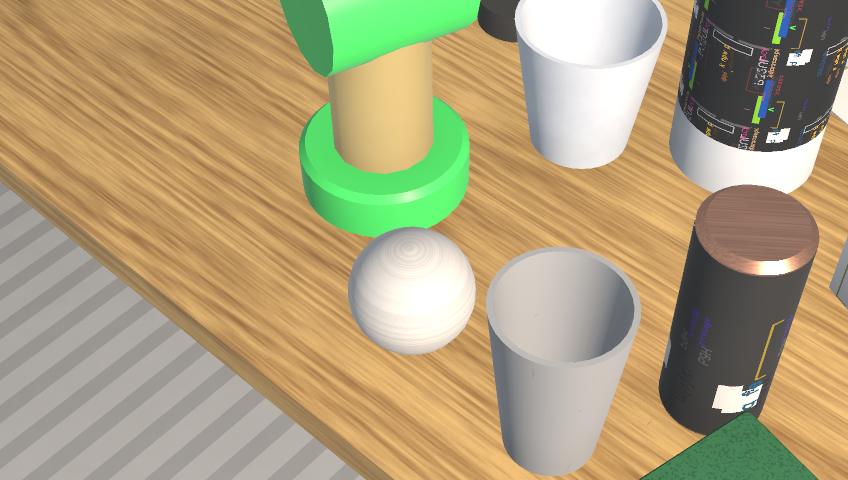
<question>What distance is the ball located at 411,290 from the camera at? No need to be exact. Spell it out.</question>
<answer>sixty centimetres</answer>
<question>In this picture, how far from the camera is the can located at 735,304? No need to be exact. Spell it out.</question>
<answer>fifty-three centimetres</answer>
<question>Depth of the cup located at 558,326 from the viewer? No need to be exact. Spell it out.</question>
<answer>fifty-nine centimetres</answer>
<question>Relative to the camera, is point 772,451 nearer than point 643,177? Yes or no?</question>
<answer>yes</answer>
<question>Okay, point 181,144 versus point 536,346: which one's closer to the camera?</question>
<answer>point 536,346</answer>
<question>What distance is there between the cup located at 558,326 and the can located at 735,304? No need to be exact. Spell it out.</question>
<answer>nine centimetres</answer>
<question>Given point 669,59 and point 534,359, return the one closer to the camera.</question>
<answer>point 534,359</answer>
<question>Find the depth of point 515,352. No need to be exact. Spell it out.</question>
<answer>fifty-two centimetres</answer>
